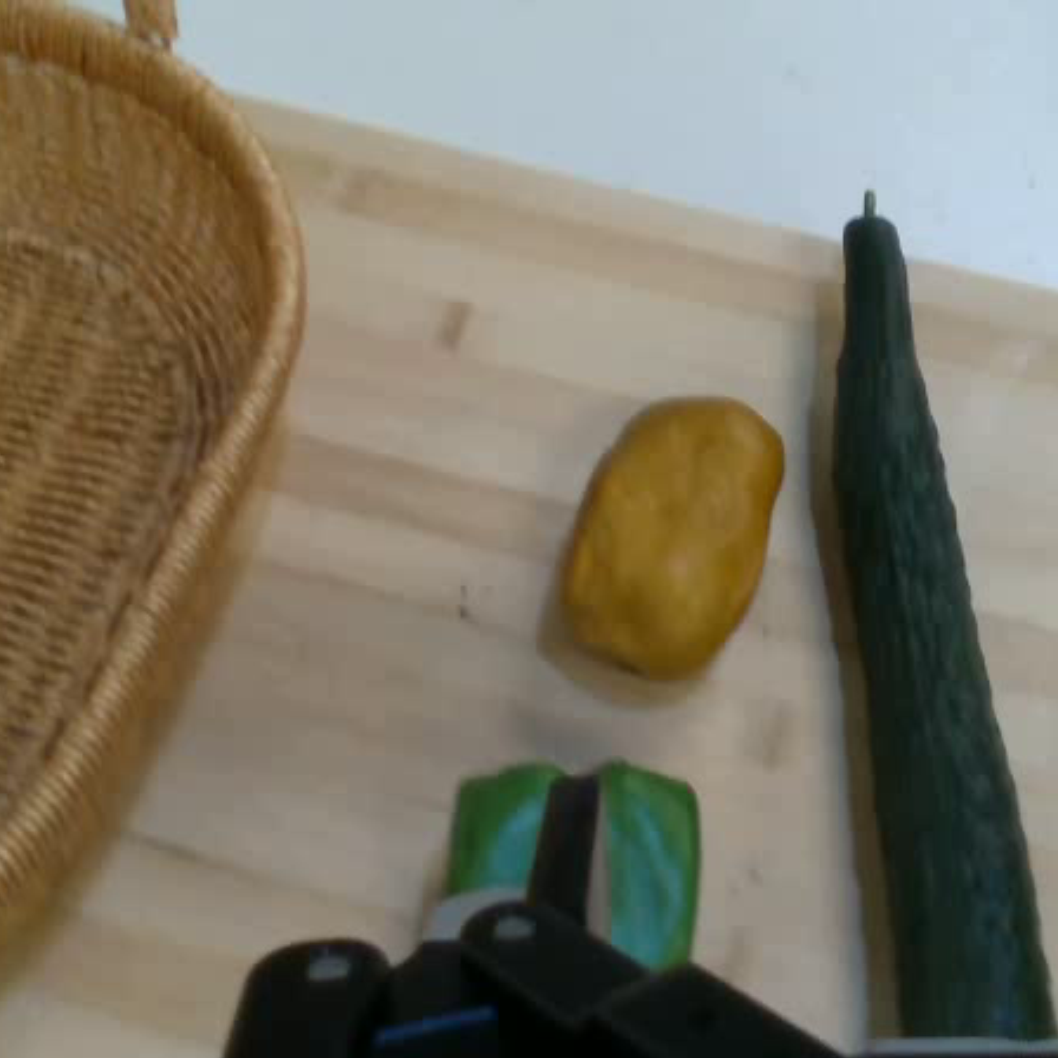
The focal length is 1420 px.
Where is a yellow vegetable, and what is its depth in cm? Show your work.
Position in the image: (674, 525)
Edge pixels: (636, 670), (708, 399)
Apparent size = √((708 - 636)² + (670 - 399)²) = 280 px
Physical size ≈ 8.5 cm
Distance = focal length · physical size / apparent size = 1420 · 8.5 / 280 = 43.1 cm
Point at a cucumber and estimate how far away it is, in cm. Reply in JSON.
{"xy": [971, 969], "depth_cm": 35.9}
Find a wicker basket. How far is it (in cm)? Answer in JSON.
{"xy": [100, 258], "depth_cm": 49.4}
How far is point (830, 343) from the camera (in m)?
0.507
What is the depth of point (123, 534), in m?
0.446
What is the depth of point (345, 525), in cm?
45.9
